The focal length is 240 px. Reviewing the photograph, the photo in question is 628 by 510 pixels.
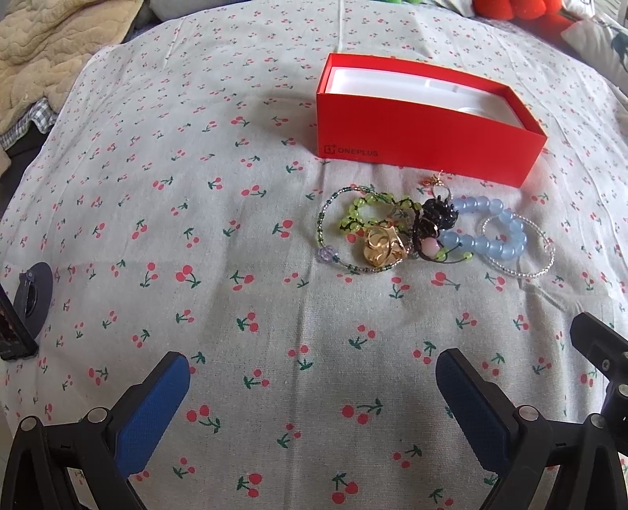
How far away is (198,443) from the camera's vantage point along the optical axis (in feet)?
0.39

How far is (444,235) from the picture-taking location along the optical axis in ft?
0.57

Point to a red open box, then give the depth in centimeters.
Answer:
(427, 153), 19.6 centimeters

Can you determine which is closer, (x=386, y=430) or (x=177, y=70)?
(x=386, y=430)

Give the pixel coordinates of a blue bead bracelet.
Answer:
(484, 243)

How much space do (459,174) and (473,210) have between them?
38mm

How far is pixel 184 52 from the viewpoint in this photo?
367mm

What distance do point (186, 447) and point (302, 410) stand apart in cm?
6.5

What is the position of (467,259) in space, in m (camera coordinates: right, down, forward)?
(0.098, -0.002, 0.166)

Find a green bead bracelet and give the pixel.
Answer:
(355, 214)

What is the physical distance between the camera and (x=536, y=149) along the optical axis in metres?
0.16

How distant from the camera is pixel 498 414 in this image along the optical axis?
62mm

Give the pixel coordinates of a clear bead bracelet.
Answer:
(543, 270)

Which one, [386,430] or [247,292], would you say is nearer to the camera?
[386,430]

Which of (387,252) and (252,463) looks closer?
(252,463)

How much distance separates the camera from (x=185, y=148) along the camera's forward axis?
22.7 centimetres

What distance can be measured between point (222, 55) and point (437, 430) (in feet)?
1.60

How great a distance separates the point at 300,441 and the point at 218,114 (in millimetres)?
280

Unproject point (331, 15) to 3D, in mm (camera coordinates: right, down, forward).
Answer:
(29, -419, 353)

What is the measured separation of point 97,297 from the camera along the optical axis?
162mm

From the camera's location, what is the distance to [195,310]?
0.15 metres
